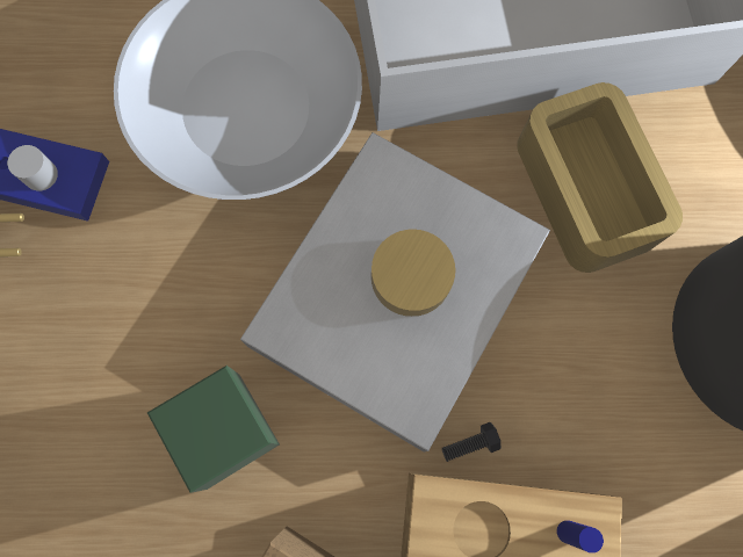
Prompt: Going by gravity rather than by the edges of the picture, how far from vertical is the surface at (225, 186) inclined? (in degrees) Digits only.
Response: 46

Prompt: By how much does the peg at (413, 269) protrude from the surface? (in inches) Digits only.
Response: 0.6

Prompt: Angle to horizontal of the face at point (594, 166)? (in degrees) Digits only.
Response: 0

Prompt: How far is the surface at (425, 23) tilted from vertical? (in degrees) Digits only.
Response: 90

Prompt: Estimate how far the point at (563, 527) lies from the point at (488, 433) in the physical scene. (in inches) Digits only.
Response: 2.3

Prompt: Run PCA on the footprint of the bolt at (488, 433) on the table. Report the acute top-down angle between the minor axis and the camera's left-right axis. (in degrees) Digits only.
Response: 65

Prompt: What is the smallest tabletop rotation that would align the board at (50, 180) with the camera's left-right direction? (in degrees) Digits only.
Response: 14

